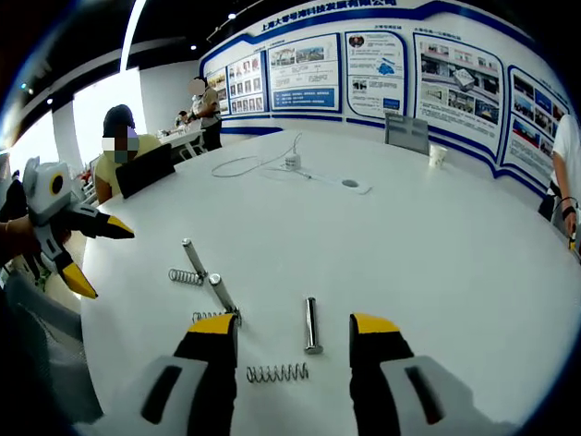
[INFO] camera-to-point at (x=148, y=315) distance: 17 cm
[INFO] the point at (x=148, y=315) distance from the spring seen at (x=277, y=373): 17 cm
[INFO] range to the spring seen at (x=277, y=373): 13 cm
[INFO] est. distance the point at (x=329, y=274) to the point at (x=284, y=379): 13 cm
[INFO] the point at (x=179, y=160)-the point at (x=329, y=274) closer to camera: the point at (x=329, y=274)
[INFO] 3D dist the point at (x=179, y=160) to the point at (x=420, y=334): 248 cm
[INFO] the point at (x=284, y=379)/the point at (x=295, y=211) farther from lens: the point at (x=295, y=211)
